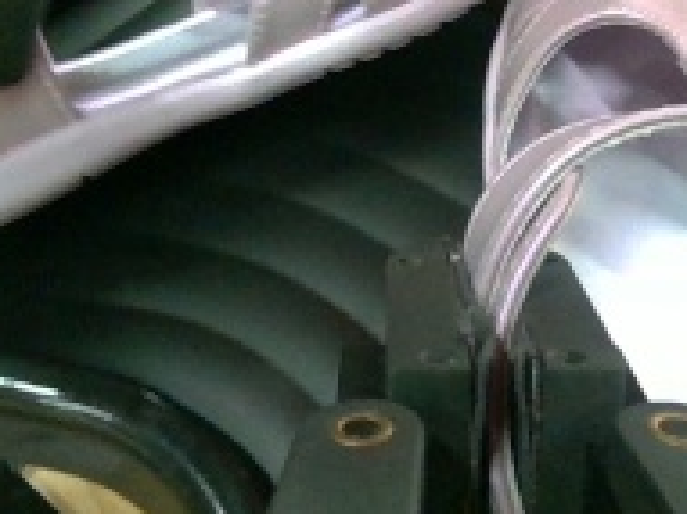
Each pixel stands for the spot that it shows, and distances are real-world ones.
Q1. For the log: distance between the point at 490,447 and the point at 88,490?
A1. 8.2 inches

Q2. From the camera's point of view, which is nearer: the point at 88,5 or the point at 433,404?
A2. the point at 433,404

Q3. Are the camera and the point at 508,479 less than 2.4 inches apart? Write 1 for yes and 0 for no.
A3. 0

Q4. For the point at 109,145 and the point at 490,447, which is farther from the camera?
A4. the point at 109,145

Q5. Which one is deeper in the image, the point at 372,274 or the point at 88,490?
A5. the point at 88,490

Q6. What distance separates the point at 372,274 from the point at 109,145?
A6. 2.3 inches

